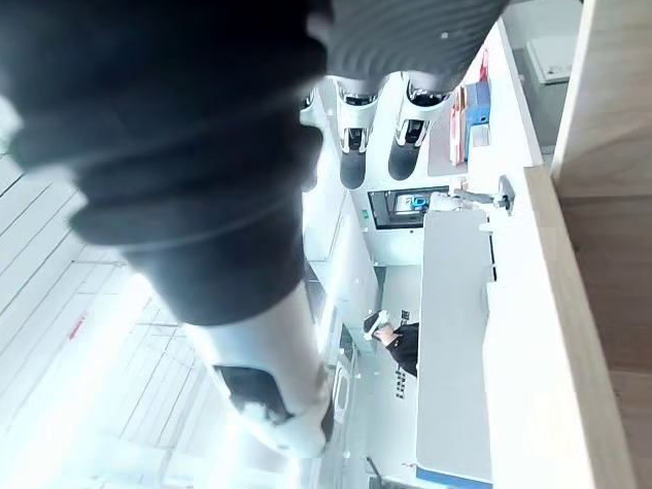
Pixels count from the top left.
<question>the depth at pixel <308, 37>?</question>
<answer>13.8 centimetres</answer>
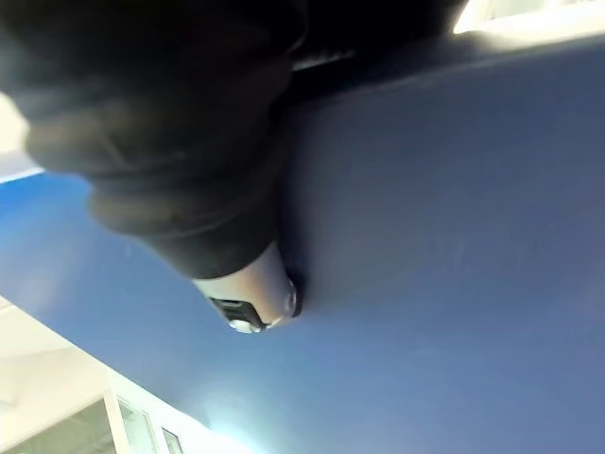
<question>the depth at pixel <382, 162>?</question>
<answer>6.8 centimetres</answer>
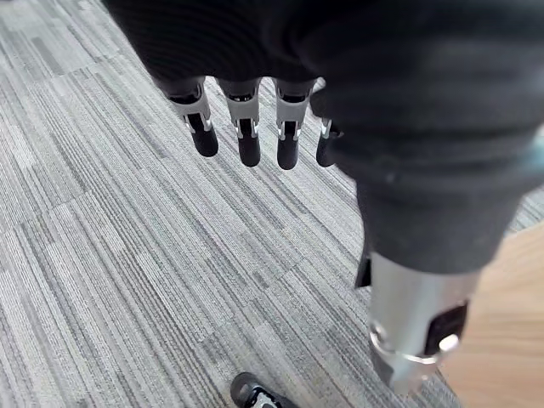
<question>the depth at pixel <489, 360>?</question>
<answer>38.8 centimetres</answer>
